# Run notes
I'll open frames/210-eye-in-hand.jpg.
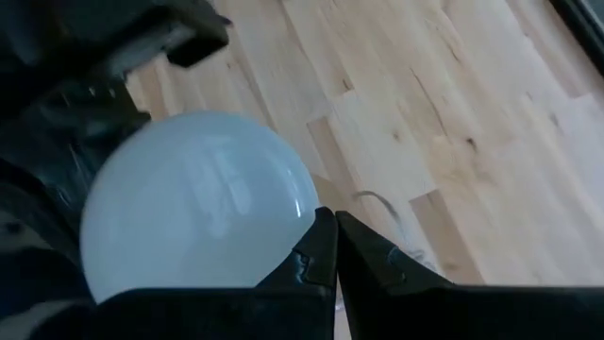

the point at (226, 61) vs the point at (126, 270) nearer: the point at (126, 270)
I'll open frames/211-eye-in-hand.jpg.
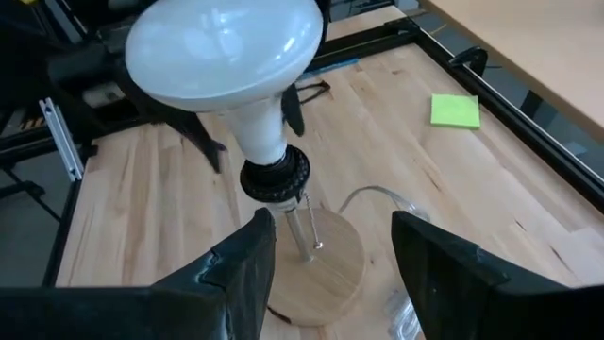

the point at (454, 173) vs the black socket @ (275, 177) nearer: the black socket @ (275, 177)
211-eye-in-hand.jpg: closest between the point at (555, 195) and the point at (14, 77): the point at (555, 195)
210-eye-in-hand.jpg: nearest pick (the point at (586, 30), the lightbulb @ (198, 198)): the lightbulb @ (198, 198)
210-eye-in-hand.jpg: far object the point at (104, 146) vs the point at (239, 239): the point at (104, 146)
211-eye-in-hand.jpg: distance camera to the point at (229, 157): 53.9 centimeters
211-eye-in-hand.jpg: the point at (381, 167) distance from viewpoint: 47.7 centimeters
